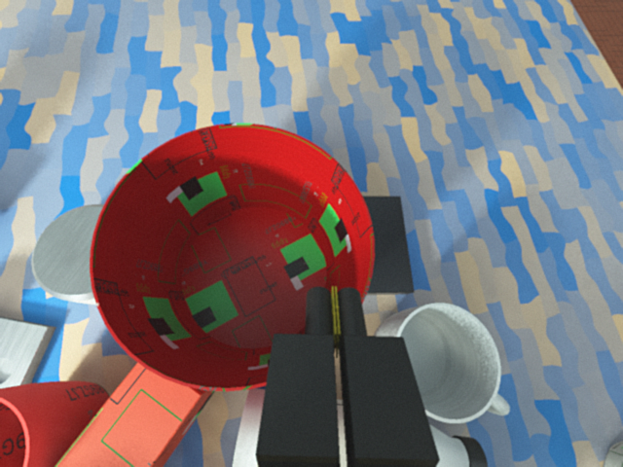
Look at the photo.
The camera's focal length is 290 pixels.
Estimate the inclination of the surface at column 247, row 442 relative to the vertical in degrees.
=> 85 deg
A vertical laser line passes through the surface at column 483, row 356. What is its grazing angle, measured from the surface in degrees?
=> 1 deg
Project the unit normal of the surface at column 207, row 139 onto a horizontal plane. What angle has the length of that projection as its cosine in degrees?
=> 3 deg
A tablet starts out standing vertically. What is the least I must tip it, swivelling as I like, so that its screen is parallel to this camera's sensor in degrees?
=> 71 deg
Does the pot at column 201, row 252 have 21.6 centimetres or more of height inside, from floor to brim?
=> No
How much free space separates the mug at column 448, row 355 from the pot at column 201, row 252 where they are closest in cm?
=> 4.3 centimetres
